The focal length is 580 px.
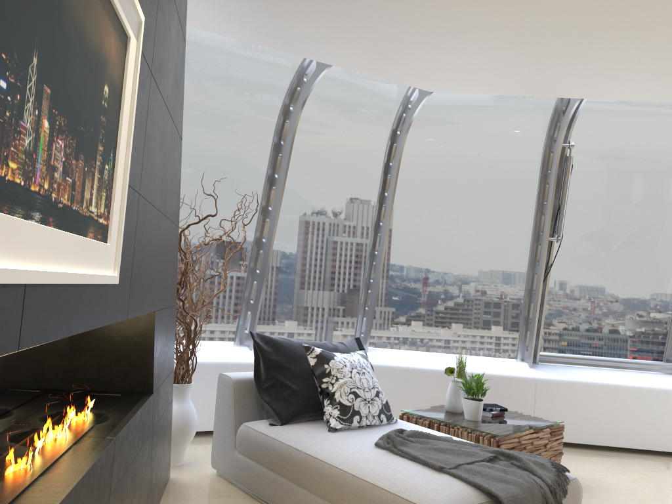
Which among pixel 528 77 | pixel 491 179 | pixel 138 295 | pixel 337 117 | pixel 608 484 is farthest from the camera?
pixel 491 179

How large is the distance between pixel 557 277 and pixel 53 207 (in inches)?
215

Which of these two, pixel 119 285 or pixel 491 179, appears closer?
pixel 119 285

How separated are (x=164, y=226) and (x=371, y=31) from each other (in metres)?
1.81

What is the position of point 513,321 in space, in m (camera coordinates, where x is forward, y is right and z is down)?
(5.98, 1.82, 0.71)

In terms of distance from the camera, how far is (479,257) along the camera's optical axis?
588 centimetres

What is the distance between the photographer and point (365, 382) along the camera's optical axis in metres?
3.81

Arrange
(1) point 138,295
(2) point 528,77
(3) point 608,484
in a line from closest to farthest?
(1) point 138,295 < (2) point 528,77 < (3) point 608,484

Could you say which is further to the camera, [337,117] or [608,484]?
[337,117]

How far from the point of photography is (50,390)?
7.96 feet

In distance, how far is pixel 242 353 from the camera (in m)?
5.24

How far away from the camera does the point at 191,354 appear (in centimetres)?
418

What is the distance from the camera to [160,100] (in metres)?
2.29

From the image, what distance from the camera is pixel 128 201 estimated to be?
6.12 feet

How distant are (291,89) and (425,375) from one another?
9.61ft

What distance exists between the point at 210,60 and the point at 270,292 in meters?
2.17

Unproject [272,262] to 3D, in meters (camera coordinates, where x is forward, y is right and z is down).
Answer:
(5.51, -0.61, 0.10)

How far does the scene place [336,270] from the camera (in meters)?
5.84

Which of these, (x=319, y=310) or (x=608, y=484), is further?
(x=319, y=310)

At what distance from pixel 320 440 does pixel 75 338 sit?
148 centimetres

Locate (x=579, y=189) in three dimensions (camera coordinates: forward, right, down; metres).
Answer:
(5.64, 2.36, -0.60)

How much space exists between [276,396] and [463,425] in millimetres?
1383

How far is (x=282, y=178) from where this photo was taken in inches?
199
